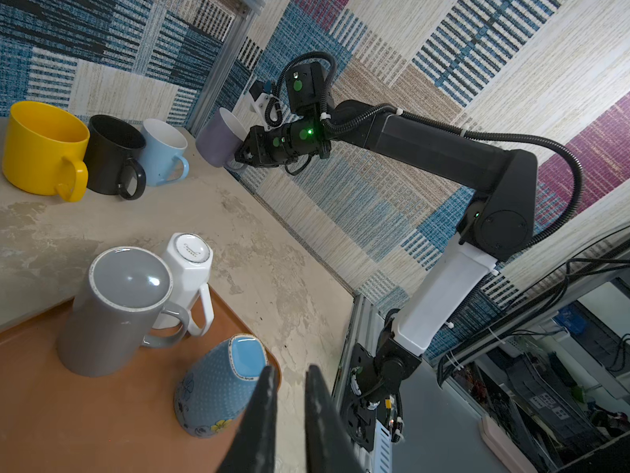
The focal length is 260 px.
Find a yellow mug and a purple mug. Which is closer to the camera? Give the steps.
Yellow mug: at (39, 164), depth: about 35.1 cm
Purple mug: at (223, 133), depth: about 52.1 cm
Compare the depths: 35.1 < 52.1
Answer: yellow mug
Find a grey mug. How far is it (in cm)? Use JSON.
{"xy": [123, 294], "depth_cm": 24.7}
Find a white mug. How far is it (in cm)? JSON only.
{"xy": [187, 255], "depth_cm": 32.9}
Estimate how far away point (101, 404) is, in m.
0.275
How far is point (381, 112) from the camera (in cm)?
38.4
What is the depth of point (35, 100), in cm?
48.6
